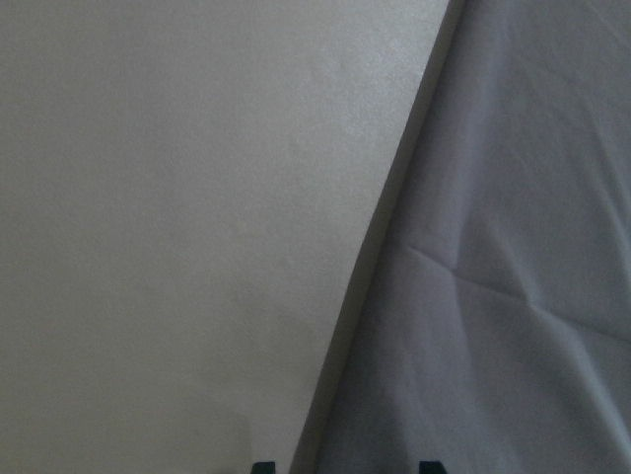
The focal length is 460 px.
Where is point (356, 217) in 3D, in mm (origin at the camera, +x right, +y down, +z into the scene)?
(16, -9, 179)

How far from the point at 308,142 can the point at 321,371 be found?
0.279 feet

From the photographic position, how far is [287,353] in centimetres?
16.3

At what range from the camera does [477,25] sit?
0.211 m

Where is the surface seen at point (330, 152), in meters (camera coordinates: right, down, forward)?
(0.006, -0.033, 0.175)

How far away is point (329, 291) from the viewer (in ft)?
0.564

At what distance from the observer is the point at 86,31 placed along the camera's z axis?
14.1 cm

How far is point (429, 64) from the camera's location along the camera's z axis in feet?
0.650

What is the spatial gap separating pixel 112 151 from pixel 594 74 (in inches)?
9.65

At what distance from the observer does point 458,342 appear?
195 millimetres

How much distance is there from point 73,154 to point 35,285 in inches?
1.58

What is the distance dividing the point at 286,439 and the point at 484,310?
4.02 inches

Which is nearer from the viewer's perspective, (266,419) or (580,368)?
(266,419)

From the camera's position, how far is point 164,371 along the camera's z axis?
0.145 metres

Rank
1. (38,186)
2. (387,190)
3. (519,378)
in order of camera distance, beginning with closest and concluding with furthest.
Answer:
(38,186)
(387,190)
(519,378)

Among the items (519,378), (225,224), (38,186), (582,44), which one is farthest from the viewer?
(582,44)

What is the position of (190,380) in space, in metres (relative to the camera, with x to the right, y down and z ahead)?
(-0.041, 0.046, 0.149)

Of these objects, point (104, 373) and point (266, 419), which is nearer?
point (104, 373)

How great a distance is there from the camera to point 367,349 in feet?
0.578

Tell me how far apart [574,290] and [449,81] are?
4.80 inches

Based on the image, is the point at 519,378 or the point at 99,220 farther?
the point at 519,378

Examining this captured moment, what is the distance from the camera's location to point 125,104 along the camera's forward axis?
14.4 cm

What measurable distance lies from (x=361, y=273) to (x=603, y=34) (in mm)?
204
